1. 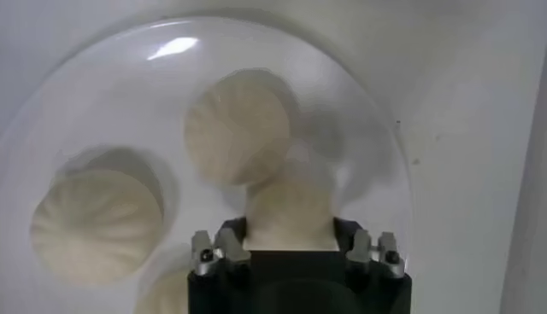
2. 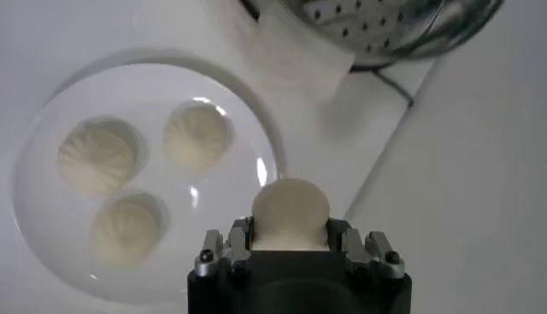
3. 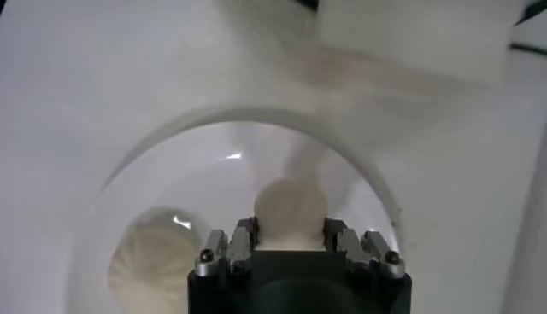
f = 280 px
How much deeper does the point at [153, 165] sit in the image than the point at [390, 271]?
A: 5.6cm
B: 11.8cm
B
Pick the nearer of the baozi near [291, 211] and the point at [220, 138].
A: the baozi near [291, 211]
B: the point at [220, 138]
A
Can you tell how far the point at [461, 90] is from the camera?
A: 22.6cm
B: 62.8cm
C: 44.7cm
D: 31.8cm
D
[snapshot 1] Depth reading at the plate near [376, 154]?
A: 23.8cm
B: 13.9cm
A
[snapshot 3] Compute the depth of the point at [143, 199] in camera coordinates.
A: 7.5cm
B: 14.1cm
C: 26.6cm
C
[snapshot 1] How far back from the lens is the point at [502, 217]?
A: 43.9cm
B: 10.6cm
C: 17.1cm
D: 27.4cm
D
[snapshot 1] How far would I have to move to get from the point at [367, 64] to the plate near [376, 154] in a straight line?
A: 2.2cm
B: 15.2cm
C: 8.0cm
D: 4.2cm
C
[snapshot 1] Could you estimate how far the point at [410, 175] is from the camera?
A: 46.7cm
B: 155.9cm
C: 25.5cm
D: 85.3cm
C
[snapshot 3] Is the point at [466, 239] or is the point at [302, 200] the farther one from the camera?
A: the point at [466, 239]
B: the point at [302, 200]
A
